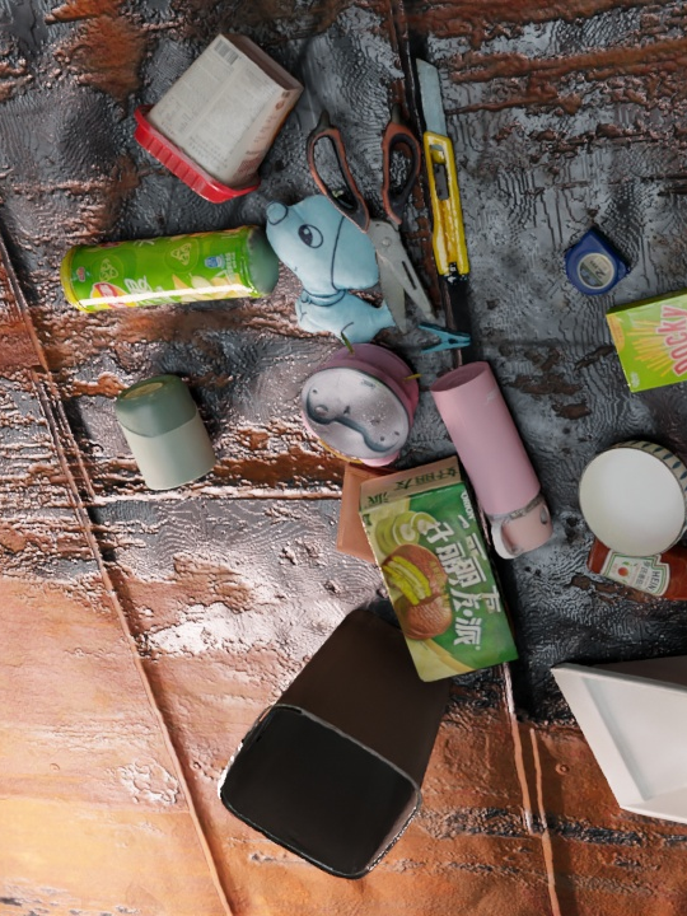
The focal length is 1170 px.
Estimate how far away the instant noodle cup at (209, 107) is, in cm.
108.1
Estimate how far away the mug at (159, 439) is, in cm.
128.7
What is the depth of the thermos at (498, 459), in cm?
119.3
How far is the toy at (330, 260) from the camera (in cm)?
115.4
